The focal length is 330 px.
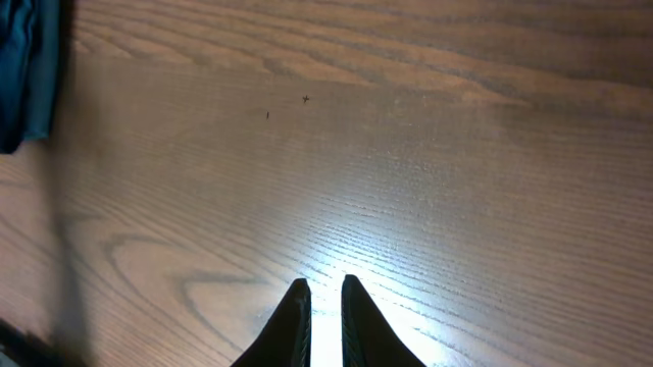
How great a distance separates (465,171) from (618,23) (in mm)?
120

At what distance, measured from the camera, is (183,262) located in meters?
0.330

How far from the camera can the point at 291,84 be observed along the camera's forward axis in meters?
0.279

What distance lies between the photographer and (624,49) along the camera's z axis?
0.193 metres

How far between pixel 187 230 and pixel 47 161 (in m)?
0.241

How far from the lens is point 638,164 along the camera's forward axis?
192 millimetres

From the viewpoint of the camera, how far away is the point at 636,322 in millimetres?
195

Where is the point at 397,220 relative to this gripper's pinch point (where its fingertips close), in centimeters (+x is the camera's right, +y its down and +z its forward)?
(5.5, -0.6, 15.3)

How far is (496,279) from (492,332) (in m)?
0.037

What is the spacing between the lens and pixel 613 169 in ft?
0.645

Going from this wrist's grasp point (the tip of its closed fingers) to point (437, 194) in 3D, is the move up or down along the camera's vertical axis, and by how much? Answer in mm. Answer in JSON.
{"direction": "up", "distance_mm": 26}

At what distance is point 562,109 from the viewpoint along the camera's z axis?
0.675 ft

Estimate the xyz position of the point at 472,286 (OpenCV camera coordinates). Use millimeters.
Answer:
(104, 73, 229)

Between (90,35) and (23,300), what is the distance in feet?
1.180

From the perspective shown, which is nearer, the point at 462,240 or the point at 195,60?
the point at 462,240

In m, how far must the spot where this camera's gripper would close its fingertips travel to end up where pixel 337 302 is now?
0.184

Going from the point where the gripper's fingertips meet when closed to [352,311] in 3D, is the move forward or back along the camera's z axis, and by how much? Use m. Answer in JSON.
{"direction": "back", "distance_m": 0.024}

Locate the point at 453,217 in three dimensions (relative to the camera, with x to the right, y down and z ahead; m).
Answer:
(0.091, 0.025, 0.232)

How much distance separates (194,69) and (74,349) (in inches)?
14.57

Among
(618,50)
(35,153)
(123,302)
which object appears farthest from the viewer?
(35,153)

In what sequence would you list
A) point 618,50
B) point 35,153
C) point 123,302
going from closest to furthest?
point 618,50, point 123,302, point 35,153

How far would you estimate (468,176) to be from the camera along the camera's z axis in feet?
0.747

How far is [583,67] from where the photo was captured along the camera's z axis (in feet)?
0.660

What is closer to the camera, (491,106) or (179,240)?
(491,106)

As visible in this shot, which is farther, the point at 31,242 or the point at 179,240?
the point at 31,242

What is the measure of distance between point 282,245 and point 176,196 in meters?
0.128

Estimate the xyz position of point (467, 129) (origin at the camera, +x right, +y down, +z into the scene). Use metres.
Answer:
(0.099, -0.036, 0.227)
